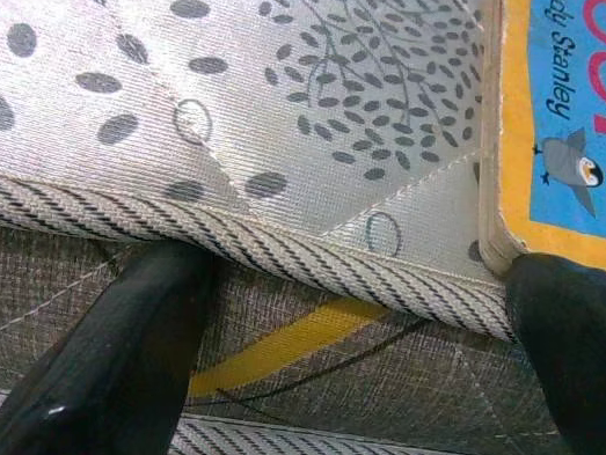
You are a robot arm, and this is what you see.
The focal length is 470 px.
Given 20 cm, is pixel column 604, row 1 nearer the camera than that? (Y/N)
Y.

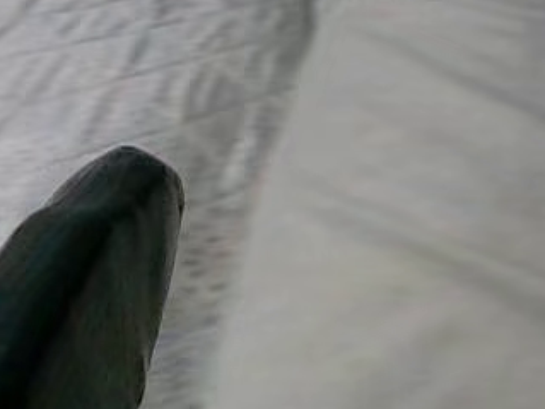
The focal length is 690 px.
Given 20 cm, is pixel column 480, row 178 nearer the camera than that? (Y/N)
N.

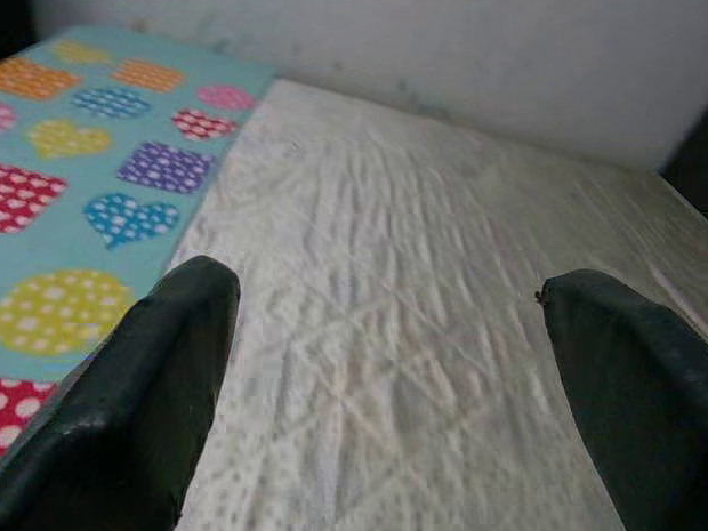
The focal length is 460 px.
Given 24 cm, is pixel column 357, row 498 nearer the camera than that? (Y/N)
N.

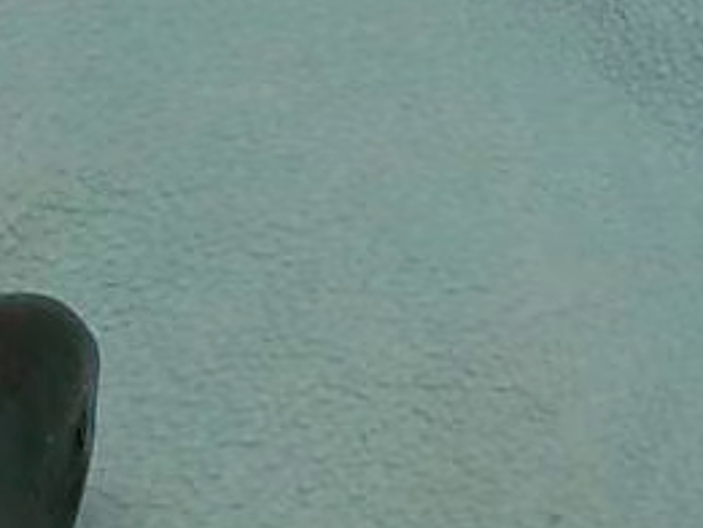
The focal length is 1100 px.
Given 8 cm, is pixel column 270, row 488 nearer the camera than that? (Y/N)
N.

